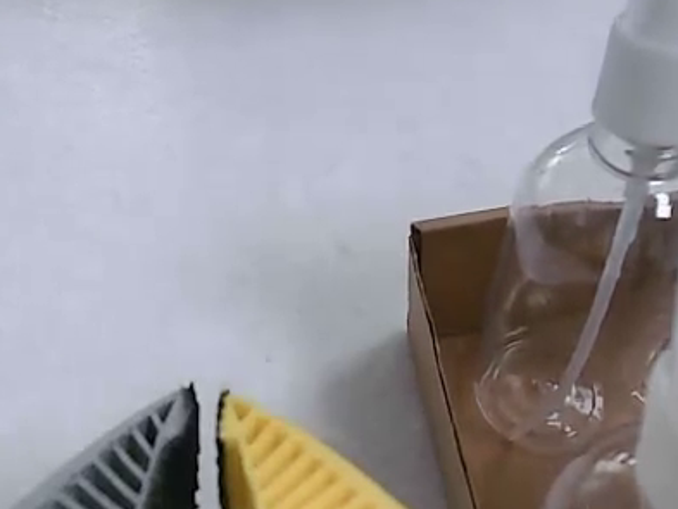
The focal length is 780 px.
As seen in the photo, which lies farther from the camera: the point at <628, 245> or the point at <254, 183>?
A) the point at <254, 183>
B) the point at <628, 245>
A
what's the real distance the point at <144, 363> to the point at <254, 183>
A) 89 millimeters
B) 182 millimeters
A
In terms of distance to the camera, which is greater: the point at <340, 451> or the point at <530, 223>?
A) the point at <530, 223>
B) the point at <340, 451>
B
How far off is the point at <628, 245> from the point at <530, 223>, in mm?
21 millimeters
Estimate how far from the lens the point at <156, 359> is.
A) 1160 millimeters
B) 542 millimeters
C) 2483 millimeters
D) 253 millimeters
D
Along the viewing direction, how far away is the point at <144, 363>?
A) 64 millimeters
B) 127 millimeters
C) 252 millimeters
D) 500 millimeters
C
